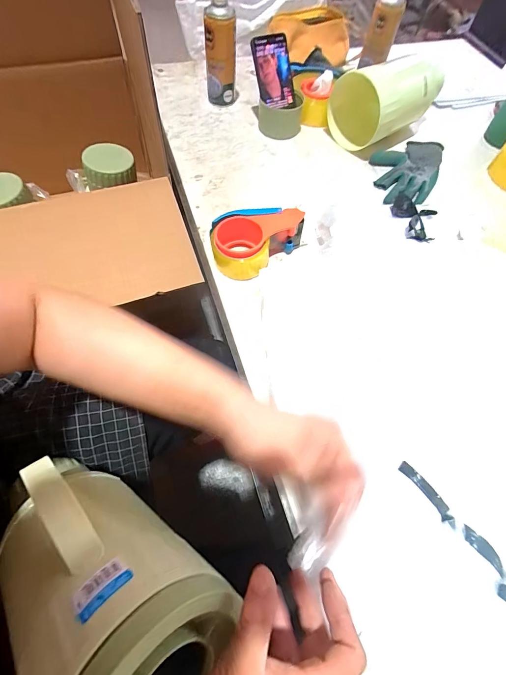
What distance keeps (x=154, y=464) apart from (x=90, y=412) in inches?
27.07

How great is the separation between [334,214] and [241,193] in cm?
19.4

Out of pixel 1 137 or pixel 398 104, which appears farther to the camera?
pixel 1 137

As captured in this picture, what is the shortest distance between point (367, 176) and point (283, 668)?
0.76 meters

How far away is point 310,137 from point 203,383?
683mm

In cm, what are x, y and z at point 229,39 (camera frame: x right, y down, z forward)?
(-4.6, -59.2, 64.9)

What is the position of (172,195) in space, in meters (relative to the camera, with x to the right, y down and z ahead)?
(-0.154, -0.270, 0.621)

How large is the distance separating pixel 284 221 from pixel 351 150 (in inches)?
12.99

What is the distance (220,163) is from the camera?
0.68 meters

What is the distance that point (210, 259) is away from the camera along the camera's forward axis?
0.56 metres

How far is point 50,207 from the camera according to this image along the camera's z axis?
1.922 ft

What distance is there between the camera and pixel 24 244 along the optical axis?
24.54 inches

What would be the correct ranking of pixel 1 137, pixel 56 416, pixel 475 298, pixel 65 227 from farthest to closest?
1. pixel 1 137
2. pixel 65 227
3. pixel 475 298
4. pixel 56 416

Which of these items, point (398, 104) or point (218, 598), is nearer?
point (218, 598)

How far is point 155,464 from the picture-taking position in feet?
3.34

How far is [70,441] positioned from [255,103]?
80.4cm

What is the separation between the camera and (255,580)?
0.728ft

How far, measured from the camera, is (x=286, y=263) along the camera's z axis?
1.855ft

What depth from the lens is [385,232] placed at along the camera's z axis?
1.811ft

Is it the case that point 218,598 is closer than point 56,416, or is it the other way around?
point 218,598

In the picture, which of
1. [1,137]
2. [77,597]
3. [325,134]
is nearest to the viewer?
[77,597]

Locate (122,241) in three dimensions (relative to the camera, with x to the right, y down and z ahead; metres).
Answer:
(-0.276, -0.202, 0.688)

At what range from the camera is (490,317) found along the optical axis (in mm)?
500
